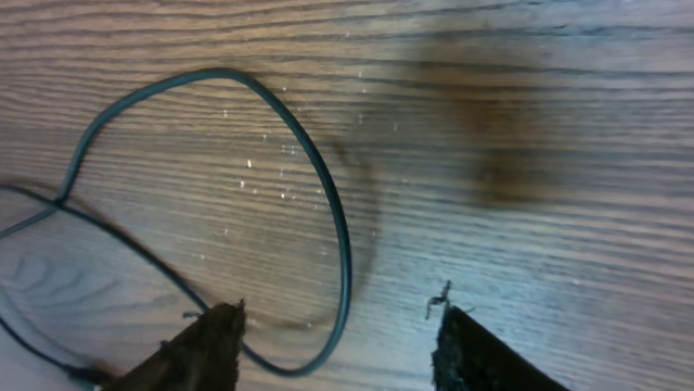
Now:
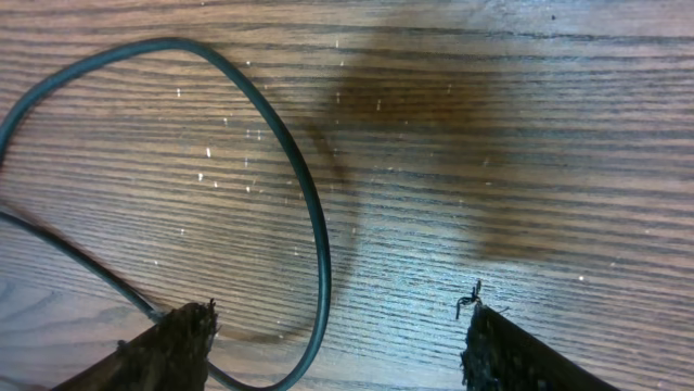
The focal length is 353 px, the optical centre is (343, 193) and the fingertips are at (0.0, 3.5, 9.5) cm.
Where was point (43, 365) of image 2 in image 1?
[105, 342]
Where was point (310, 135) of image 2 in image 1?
[336, 151]
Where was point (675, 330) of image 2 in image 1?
[662, 332]
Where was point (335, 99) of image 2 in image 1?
[358, 120]
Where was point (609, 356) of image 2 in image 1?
[604, 354]
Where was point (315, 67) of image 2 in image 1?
[341, 94]
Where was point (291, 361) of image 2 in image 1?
[316, 347]
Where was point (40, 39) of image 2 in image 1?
[113, 68]
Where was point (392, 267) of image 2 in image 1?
[407, 266]
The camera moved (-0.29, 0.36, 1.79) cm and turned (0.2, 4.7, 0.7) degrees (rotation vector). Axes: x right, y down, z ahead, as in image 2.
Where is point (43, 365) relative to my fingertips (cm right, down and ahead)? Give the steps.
Same point in image 1: (105, 342)
Lens distortion: small
Without the rotation = (105, 342) rotated by (-0.2, -4.7, -0.7) degrees = (62, 356)
Parallax in x = 62 - 43 = 19 px
Pixels from centre = 62 - 343 = -281 px
Depth = (focal length * move right - pixels from centre * move ahead) / parallax = (353 * (-0.29) - (-281) * 1.79) / 19 = (-102.37 - (-502.99)) / 19 = 400.62 / 19 = 21.1 cm
Right of the camera ~ -18.1 cm
Down from the camera ~ 10.4 cm
Offset = (right, down, depth) - fingertips = (-18.1, 10.4, 21.1) - (0.0, 3.5, 9.5) = (-18.1, 6.9, 11.6) cm
Between the fingers? no
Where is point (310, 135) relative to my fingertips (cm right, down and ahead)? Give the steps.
Same point in image 1: (336, 151)
Lens distortion: small
Without the rotation = (336, 151) rotated by (-0.2, -4.7, -0.7) degrees = (306, 152)
Parallax in y = 152 - 135 = 17 px
Pixels from centre = 152 - 193 = -41 px
Depth = (focal length * move down - pixels from centre * move ahead) / parallax = (353 * 0.36 - (-41) * 1.79) / 17 = (127.08 - (-73.39)) / 17 = 200.47 / 17 = 11.8 cm
Right of the camera = (x - centre x) * depth / focal length = (310 - 343) * 11.8 / 353 = -1.1 cm
Down from the camera = (y - centre y) * depth / focal length = (135 - 193) * 11.8 / 353 = -1.9 cm
Offset = (right, down, depth) - fingertips = (-1.1, -1.9, 11.8) - (0.0, 3.5, 9.5) = (-1.1, -5.4, 2.3) cm
Between the fingers? no
